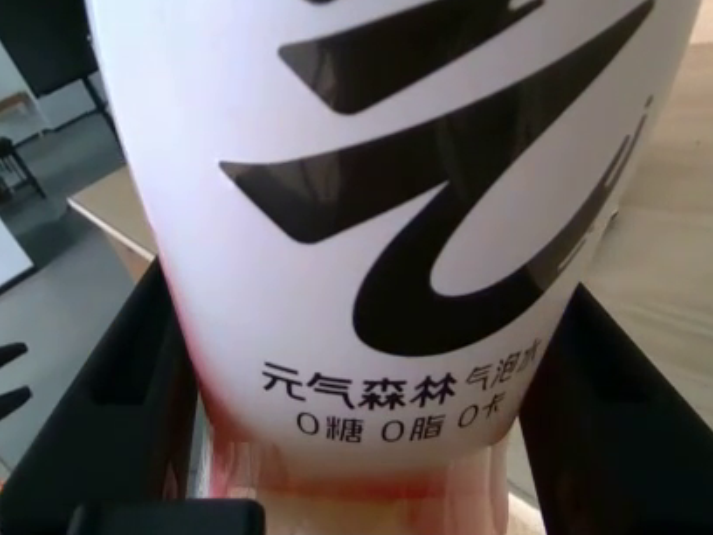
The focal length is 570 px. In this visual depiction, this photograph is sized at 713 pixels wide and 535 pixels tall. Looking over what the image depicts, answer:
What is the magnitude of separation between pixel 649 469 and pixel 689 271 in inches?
12.35

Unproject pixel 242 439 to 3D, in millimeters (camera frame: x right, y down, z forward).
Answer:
(-18, 27, 89)

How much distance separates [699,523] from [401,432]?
3.5 cm

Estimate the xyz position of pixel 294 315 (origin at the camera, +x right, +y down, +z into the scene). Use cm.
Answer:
(-0.8, 0.6, 6.9)

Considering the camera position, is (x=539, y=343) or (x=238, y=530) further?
(x=539, y=343)

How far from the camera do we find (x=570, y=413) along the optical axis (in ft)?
0.280

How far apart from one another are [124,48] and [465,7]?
33mm

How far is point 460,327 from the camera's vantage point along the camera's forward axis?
2.82 inches

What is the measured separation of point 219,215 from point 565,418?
59 millimetres

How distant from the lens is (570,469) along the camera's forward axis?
8.5 cm

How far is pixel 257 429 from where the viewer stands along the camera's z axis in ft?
0.279

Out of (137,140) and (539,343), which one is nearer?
(137,140)

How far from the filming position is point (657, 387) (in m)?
0.085

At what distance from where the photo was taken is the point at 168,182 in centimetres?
6.3

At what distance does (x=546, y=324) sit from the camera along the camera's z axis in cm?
8.1

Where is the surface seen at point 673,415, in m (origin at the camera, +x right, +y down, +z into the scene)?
(0.042, 0.020, 0.081)

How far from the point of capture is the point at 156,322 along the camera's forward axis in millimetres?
92

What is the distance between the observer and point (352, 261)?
0.063 meters

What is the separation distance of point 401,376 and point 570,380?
29mm

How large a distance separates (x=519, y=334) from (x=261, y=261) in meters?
0.036

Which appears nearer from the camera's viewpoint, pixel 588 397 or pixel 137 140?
pixel 137 140
